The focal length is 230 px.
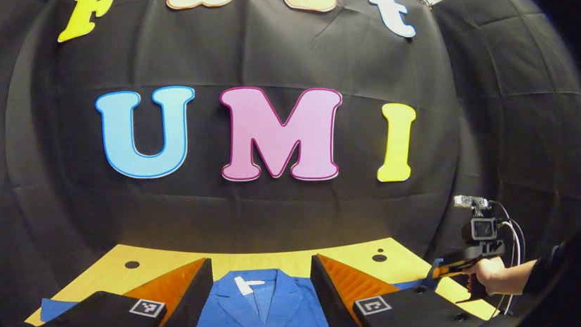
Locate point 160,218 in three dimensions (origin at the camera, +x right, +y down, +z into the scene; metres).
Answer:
(-0.423, 0.211, 0.639)

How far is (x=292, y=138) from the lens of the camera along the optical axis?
25.49 inches

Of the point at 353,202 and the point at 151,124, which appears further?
the point at 353,202

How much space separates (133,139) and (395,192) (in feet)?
2.957

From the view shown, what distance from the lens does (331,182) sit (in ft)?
2.302

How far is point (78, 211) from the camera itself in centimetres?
56.5

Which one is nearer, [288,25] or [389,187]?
[288,25]

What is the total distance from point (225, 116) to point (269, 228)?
422 mm

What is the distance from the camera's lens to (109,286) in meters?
0.375

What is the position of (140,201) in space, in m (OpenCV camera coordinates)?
(-0.485, 0.144, 0.610)

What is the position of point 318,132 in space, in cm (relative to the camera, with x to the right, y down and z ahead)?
(8.4, -10.4, 65.6)

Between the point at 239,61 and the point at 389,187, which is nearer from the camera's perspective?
the point at 239,61

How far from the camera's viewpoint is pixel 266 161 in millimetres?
650

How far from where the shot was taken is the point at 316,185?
0.695 meters

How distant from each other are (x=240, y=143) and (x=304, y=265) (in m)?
0.481

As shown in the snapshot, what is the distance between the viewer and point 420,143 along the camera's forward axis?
73.1 centimetres

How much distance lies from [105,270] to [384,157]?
3.257 feet

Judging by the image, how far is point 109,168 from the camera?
56.3cm

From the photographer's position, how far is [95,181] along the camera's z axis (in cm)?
55.9

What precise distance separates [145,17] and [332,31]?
617 millimetres

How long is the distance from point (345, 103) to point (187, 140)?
0.485 m
